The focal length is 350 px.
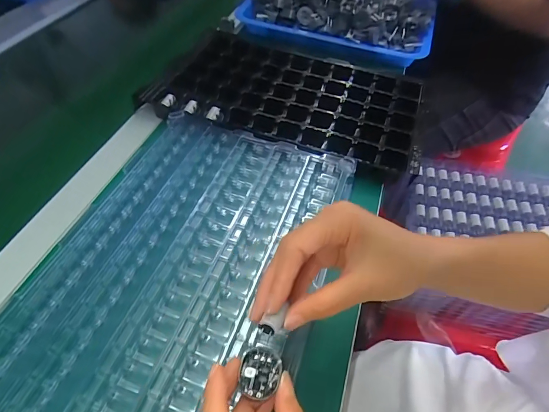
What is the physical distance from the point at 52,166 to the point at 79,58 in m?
0.572

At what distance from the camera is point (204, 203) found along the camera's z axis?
36.5cm

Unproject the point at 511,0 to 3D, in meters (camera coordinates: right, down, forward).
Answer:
(0.418, -0.362, 0.625)

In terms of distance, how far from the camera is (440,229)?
1.700ft

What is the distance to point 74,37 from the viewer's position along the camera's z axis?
4.018 feet

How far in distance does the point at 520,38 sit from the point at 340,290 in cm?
72.4

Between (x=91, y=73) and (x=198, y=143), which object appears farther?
(x=91, y=73)

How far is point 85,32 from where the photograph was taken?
3.931 feet

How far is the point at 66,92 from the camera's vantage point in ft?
4.721

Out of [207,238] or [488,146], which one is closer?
[207,238]

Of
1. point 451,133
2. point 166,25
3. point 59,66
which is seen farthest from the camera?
point 59,66

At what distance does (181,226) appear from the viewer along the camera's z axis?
346 mm

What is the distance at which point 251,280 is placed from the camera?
316 mm

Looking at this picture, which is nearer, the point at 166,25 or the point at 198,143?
the point at 198,143

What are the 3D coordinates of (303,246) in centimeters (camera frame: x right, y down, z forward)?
(1.7, 2.4, 20.9)

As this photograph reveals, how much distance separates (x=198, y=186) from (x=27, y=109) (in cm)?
147.8

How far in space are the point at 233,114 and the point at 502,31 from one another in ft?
1.919

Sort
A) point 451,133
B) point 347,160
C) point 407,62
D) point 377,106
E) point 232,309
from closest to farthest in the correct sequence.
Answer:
point 232,309 → point 347,160 → point 377,106 → point 407,62 → point 451,133

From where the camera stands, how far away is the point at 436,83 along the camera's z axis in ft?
2.606

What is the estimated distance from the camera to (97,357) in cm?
26.9

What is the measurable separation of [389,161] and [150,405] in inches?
13.47

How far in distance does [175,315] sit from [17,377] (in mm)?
117

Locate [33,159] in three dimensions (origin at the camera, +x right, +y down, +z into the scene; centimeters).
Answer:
(-107.8, -20.9, 158.6)
